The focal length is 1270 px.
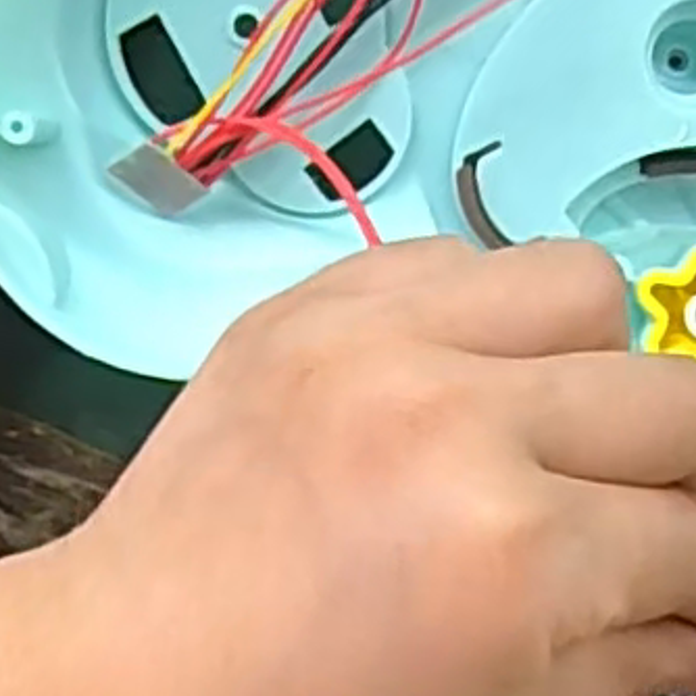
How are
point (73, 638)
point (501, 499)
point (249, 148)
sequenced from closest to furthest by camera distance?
1. point (501, 499)
2. point (73, 638)
3. point (249, 148)

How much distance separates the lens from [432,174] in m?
0.253

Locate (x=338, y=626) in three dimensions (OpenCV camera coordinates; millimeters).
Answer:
(-1, 36, 165)

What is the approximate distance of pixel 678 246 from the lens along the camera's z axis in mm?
268

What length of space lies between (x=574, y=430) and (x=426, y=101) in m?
0.098

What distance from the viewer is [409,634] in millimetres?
163

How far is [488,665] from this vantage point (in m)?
0.163

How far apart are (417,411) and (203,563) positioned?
3.9 cm

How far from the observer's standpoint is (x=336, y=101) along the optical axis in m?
0.248

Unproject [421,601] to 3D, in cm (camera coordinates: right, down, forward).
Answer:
(0.9, 3.2, 16.1)

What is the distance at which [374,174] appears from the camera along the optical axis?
0.250 m

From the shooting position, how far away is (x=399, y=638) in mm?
163

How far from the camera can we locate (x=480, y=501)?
16.0 centimetres

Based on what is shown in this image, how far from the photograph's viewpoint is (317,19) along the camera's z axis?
242mm

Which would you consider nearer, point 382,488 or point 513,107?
point 382,488

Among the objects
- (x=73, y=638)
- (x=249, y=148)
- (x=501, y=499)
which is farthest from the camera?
(x=249, y=148)

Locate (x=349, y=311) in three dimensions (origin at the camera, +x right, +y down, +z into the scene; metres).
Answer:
(0.000, -0.005, 0.188)

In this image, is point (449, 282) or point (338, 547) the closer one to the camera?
point (338, 547)

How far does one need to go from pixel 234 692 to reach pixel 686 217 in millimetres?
151

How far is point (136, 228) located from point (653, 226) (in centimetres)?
10.8

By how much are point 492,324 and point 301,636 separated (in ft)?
0.172

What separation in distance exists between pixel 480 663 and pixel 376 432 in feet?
0.107
